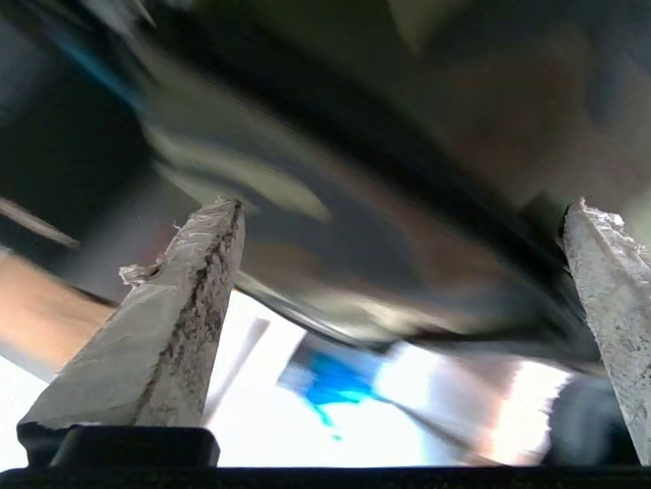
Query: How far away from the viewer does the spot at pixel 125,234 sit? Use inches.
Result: Its depth is about 15.5 in.
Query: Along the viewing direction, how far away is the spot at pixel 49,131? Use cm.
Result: It's 37.9 cm away.
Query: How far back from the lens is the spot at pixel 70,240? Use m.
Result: Somewhere near 0.369 m.
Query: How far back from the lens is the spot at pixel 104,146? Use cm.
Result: It's 38.8 cm away.
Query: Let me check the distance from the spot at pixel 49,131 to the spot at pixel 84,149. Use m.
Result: About 0.029 m, straight-line.
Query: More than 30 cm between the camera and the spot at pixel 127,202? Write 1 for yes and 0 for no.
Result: 1
